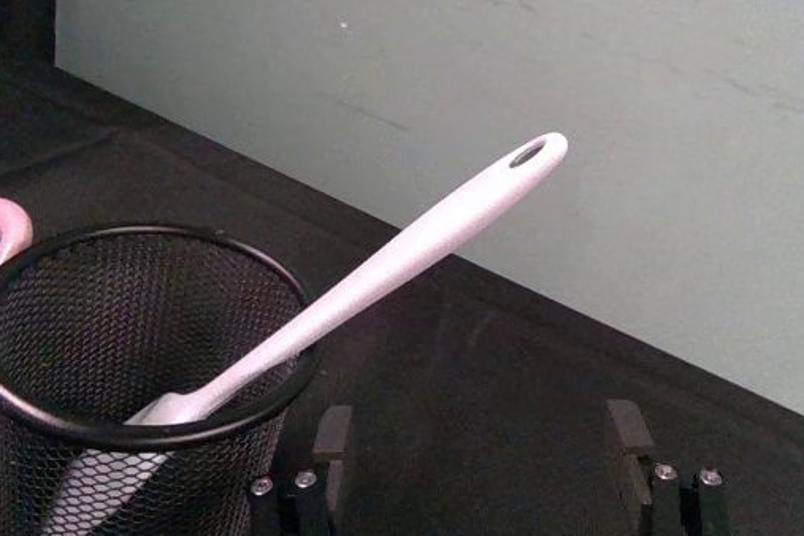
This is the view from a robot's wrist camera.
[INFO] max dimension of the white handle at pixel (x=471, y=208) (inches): 5
